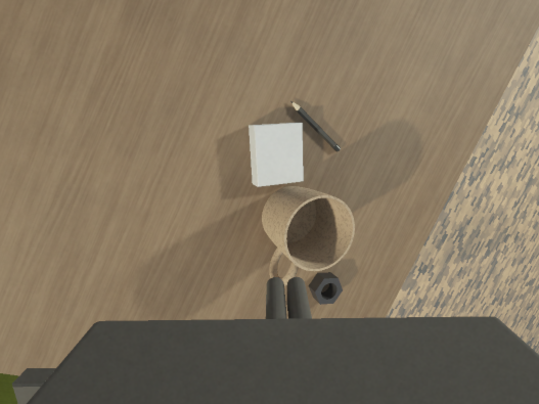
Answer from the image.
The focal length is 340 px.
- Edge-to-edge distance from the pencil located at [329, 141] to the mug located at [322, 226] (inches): 2.4
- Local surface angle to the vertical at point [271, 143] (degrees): 90
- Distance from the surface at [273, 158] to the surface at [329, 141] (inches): 3.3
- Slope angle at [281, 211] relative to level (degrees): 88
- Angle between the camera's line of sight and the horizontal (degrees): 66
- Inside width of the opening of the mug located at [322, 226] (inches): 3.1
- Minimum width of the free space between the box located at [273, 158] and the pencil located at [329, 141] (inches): 0.4
